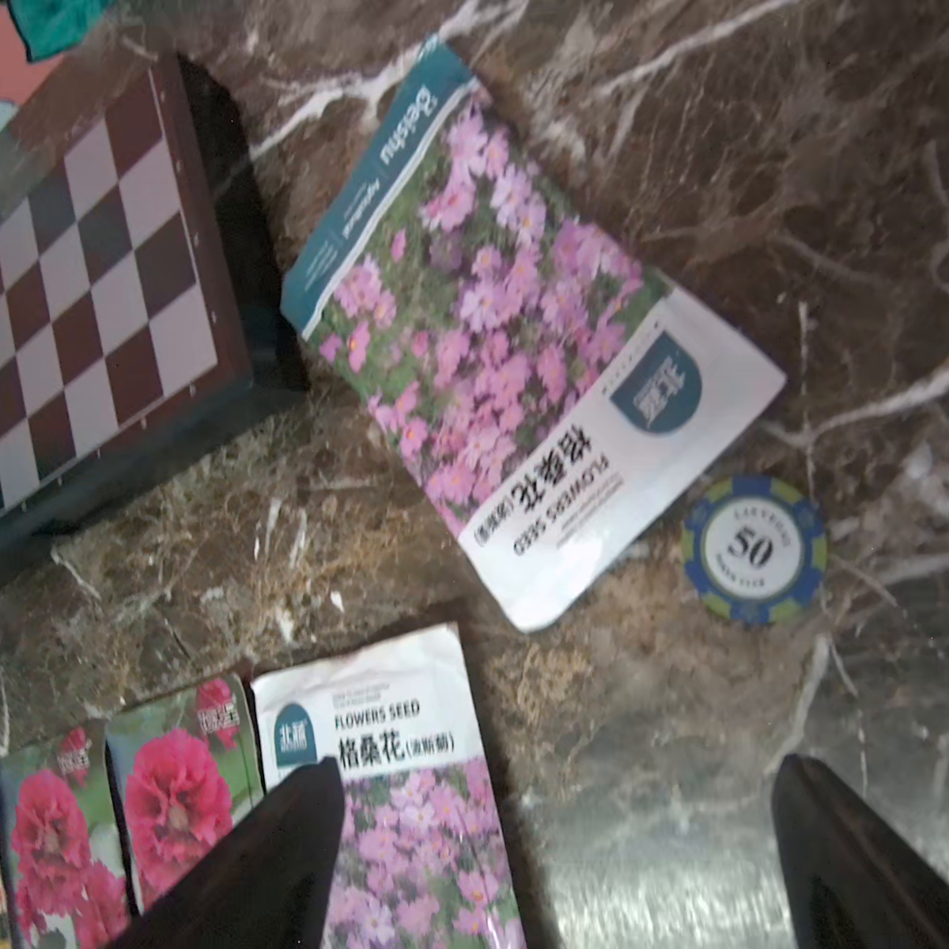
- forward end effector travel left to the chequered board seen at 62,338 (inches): 7.1
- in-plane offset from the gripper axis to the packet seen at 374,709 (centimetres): left by 6.6; down by 6.9
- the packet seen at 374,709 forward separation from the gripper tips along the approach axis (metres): 0.079
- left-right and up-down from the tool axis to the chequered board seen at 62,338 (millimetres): left by 224; up by 37
